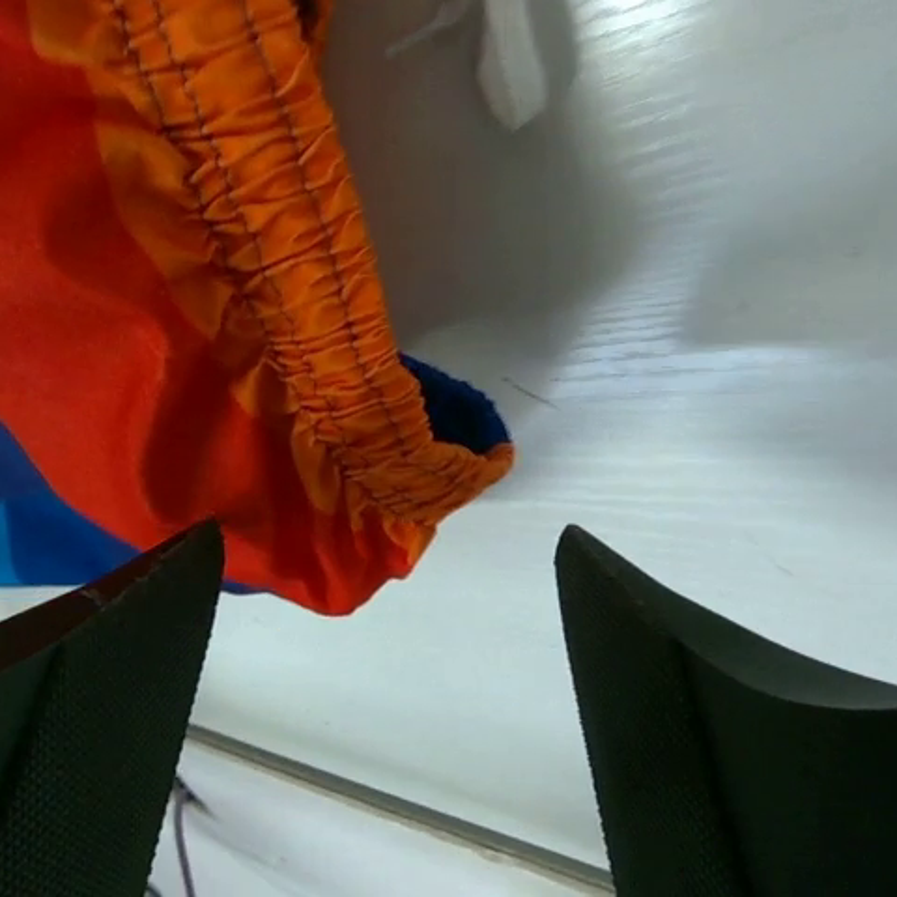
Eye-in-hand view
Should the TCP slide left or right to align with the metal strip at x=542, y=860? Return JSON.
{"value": "right"}
